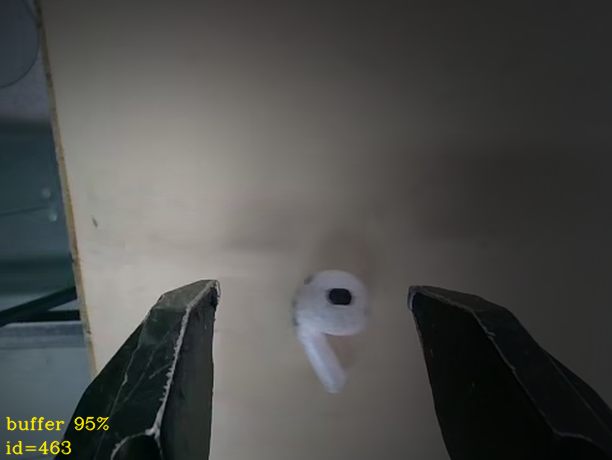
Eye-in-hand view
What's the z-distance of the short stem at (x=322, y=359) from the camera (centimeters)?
approx. 10.2 centimetres
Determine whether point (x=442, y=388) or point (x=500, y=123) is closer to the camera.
point (x=442, y=388)
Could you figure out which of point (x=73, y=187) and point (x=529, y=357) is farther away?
point (x=73, y=187)
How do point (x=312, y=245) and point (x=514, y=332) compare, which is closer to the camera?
point (x=514, y=332)
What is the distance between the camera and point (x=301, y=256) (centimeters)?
approx. 11.1 centimetres
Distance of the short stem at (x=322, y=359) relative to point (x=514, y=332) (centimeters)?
approx. 4.2 centimetres
